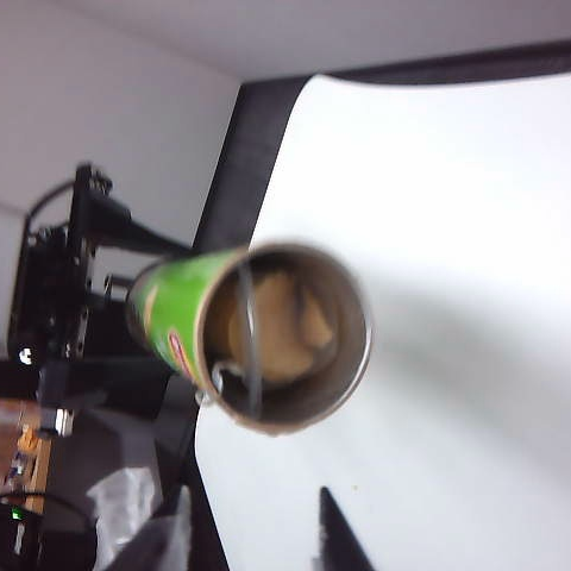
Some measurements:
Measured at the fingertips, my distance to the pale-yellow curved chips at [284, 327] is 11 centimetres.
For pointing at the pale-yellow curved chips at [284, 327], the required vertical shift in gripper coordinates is down.
